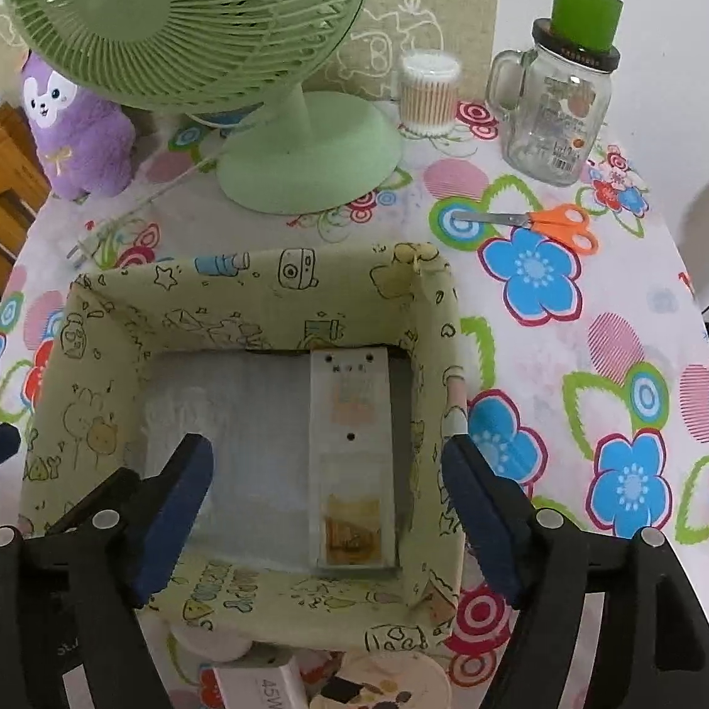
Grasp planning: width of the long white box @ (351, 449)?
Something like 43 millimeters.
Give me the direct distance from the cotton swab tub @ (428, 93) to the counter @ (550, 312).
~214 millimeters
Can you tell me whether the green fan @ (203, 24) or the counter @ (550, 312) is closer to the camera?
The closer one is the green fan.
